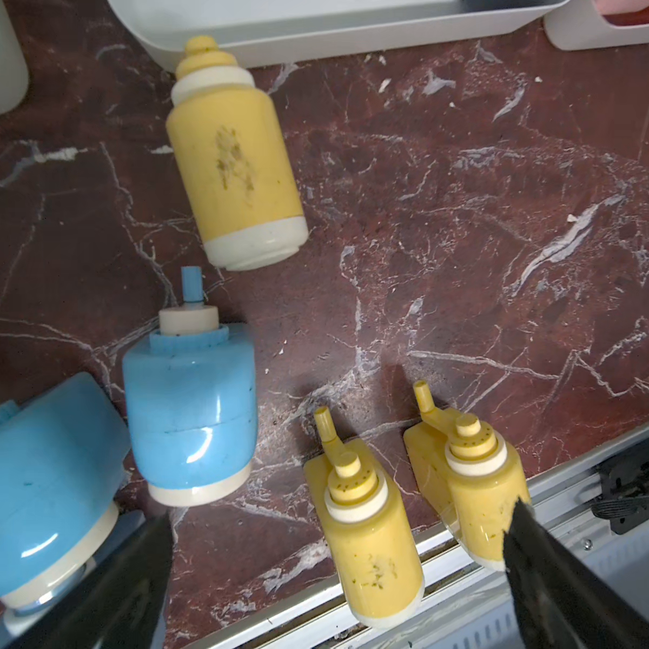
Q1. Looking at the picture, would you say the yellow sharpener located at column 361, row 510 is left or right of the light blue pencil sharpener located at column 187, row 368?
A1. right

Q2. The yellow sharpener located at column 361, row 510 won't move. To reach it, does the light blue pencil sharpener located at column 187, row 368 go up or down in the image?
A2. down

